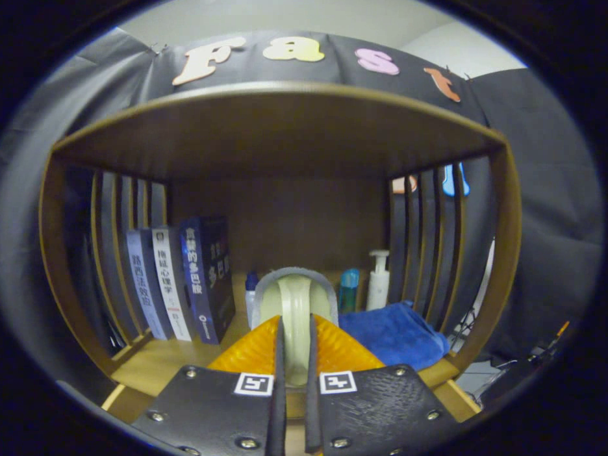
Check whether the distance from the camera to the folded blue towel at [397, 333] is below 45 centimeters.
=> yep
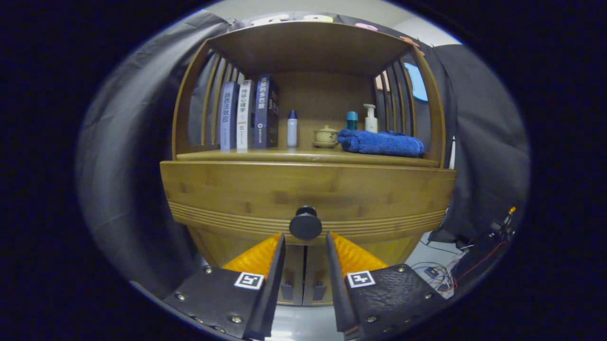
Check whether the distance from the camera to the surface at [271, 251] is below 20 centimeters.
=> yep
